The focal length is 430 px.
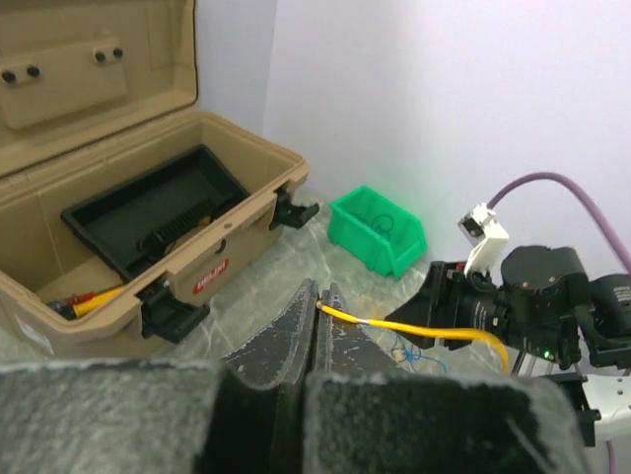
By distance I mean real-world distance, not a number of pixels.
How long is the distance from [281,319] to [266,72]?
0.887 m

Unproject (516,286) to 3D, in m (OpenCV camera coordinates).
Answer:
(0.177, 0.044, 0.365)

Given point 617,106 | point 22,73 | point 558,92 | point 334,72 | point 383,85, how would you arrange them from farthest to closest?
point 334,72
point 383,85
point 558,92
point 617,106
point 22,73

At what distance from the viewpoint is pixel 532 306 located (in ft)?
1.210

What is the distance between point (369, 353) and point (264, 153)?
68.7 centimetres

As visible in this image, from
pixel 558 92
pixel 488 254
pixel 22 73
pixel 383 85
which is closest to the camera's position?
pixel 488 254

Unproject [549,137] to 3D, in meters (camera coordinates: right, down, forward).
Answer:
(0.364, -0.154, 0.637)

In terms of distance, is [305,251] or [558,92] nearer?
[558,92]

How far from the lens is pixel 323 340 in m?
0.091

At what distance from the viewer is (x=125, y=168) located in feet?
2.179

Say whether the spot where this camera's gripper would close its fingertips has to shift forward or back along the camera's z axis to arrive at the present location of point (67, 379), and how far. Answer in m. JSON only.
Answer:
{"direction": "back", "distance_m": 0.115}

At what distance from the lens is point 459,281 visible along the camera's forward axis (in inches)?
17.42

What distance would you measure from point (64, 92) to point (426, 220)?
63.2 cm

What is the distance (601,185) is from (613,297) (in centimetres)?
31.2

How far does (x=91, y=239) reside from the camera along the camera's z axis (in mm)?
592

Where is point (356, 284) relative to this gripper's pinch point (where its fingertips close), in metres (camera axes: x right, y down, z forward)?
(0.072, 0.069, 0.622)

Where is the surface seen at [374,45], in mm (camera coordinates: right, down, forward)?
(104, -336, 746)

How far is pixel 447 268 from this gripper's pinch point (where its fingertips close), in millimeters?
332

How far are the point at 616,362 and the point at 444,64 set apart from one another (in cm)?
51.2

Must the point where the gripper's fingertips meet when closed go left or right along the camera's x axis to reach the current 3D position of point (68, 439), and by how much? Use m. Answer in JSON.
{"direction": "left", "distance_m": 0.021}

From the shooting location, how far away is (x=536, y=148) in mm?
655

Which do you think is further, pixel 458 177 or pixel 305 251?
pixel 305 251

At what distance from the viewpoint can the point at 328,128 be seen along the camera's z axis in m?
0.886

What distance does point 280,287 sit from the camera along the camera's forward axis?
2.407 ft

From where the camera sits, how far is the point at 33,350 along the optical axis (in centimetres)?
57.5

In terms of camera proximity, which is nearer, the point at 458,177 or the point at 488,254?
the point at 488,254

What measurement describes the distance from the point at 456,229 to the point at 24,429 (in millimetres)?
831
